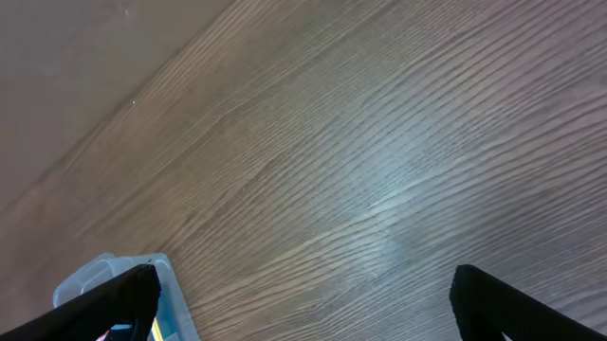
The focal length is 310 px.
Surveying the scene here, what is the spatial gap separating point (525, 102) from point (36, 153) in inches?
30.69

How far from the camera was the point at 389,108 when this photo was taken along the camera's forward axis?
370 mm

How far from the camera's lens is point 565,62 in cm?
30.6

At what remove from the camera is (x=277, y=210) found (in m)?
0.416

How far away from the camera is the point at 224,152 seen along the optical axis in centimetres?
45.8

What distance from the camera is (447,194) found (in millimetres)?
337

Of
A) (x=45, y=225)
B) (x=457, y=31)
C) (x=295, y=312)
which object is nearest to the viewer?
(x=457, y=31)

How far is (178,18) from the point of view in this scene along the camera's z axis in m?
0.462

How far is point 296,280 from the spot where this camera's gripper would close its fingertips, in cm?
32.1

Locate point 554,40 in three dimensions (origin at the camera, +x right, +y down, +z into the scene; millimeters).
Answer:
(259, -132, 311)

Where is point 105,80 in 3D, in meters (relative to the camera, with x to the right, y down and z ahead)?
(-0.322, -0.146, 0.503)

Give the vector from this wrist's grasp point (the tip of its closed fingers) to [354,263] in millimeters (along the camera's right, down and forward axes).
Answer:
(64, 79, 275)

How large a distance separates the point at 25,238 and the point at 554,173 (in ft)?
2.938

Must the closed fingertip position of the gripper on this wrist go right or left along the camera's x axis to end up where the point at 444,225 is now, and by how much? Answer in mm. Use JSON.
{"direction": "right", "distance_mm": 157}

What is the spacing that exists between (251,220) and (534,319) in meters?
0.387

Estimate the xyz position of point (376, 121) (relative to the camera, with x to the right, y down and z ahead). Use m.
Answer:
(0.092, -0.058, 0.375)

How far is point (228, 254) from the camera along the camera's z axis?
0.439m

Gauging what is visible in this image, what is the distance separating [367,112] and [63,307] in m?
0.355

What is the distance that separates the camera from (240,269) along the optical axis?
0.429 m

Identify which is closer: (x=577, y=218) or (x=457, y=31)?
(x=577, y=218)

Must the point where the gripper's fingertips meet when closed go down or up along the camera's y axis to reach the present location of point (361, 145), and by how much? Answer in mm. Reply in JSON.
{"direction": "up", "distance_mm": 64}

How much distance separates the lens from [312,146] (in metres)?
0.404

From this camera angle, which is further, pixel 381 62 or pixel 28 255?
pixel 28 255

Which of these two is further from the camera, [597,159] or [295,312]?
[295,312]

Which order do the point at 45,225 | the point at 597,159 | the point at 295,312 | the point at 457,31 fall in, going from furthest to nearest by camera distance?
1. the point at 45,225
2. the point at 295,312
3. the point at 457,31
4. the point at 597,159

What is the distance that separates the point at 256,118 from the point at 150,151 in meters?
0.209

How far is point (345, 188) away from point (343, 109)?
10.0 cm
